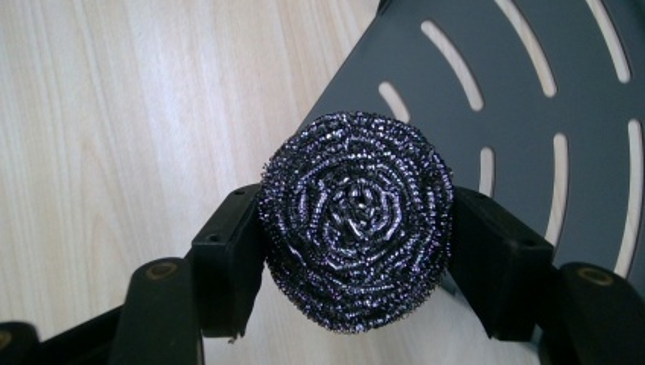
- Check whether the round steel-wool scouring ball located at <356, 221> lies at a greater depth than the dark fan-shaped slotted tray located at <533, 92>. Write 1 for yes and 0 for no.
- 0
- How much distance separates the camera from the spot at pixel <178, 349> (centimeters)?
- ~4.8 cm
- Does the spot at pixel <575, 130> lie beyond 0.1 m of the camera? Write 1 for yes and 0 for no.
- 1
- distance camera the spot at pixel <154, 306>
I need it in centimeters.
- ~5.7 cm
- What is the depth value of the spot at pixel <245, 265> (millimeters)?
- ~76 mm
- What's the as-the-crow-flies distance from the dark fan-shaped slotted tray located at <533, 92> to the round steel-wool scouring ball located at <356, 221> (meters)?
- ~0.159 m
